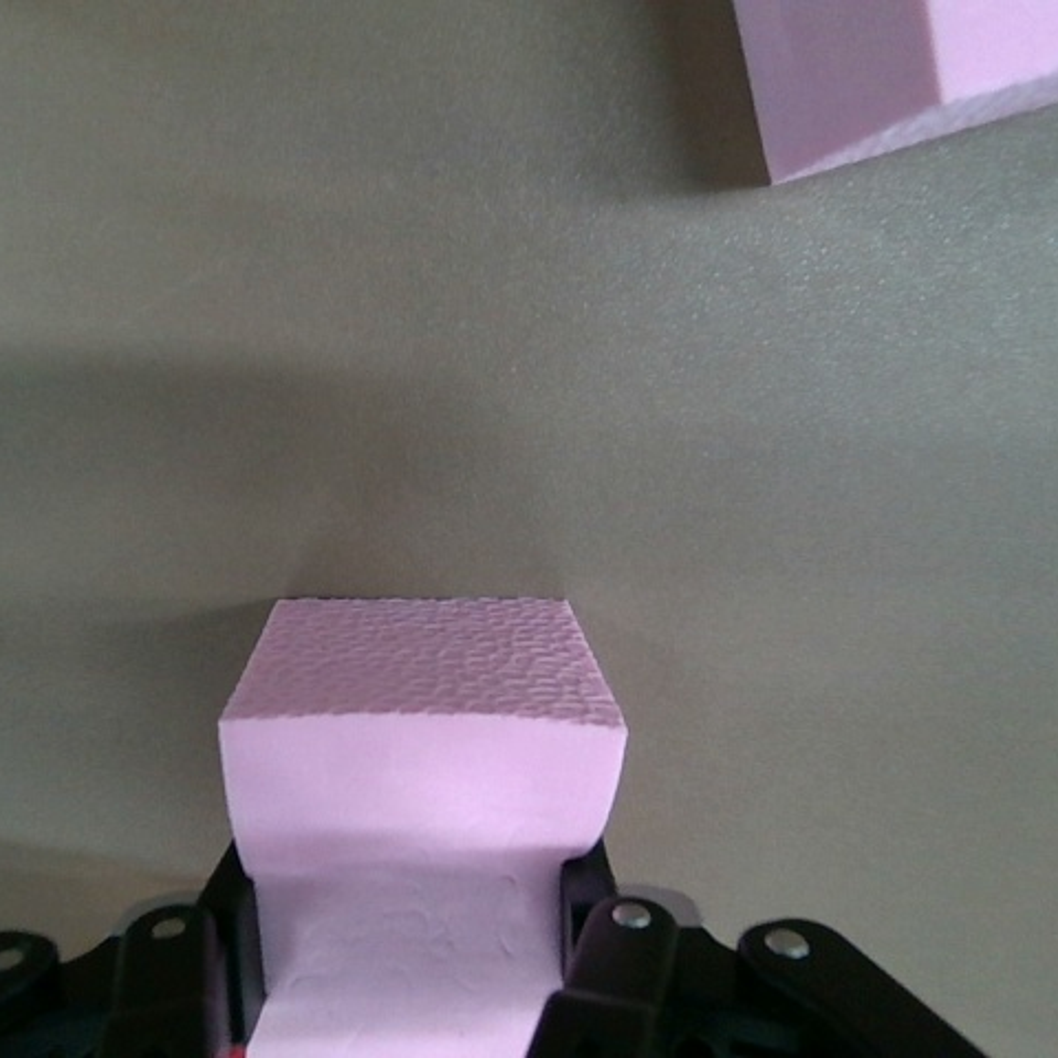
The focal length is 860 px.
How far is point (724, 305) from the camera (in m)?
0.17
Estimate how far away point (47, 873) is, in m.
0.19
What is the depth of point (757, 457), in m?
0.17
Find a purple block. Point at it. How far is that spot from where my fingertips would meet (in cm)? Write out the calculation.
Where the fingertips would meet: at (421, 843), depth ≈ 16.4 cm
Purple block: at (424, 748), depth ≈ 12.1 cm
Ahead = object depth − fingertip depth = 12.1 − 16.4 = -4.3 cm
Right of the fingertips ≈ 0.3 cm
Down from the fingertips ≈ -2.9 cm
Total distance = √(ahead² + right² + down²) = √((-4.3)² + 0.3² + (-2.9)²) = 5.2 cm
